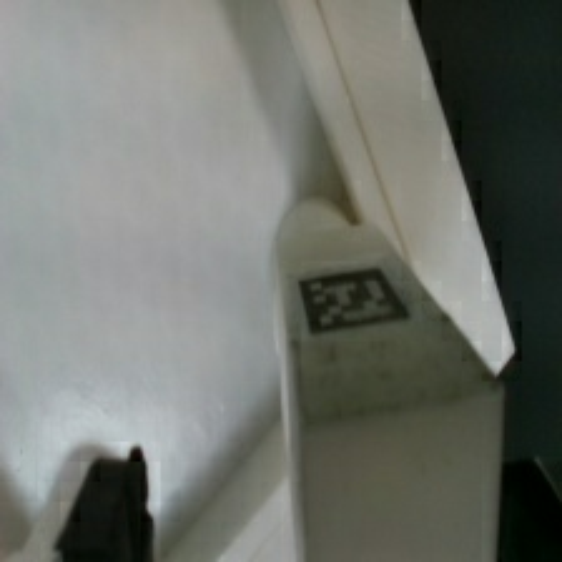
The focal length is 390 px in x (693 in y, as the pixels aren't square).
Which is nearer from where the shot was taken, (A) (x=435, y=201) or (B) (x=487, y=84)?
(A) (x=435, y=201)

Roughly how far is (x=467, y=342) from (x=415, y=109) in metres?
0.056

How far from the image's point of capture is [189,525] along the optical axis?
15.6 cm

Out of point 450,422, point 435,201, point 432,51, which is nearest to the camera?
point 450,422

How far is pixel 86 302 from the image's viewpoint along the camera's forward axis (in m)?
0.140

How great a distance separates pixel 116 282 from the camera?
0.140m

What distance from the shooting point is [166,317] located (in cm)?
14.3

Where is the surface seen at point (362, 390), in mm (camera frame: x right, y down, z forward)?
(12, 10, 64)

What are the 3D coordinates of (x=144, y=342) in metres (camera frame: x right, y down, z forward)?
(-0.051, 0.013, 0.144)

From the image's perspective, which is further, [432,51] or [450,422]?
[432,51]

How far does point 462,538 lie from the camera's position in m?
0.064

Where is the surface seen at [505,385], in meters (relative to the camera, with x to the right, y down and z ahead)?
(0.091, 0.025, 0.164)

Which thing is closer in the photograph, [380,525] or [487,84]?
[380,525]

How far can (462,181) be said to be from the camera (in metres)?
0.119

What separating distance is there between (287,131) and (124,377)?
0.255 ft

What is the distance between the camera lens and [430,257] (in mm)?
123

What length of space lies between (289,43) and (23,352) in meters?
0.111

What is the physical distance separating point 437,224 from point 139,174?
0.320 ft

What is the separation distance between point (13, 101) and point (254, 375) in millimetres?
95

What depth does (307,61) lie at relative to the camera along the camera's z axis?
110mm

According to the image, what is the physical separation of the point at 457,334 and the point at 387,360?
14mm

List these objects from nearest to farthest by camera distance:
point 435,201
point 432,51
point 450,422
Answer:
point 450,422 < point 435,201 < point 432,51

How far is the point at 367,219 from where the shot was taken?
11.9cm
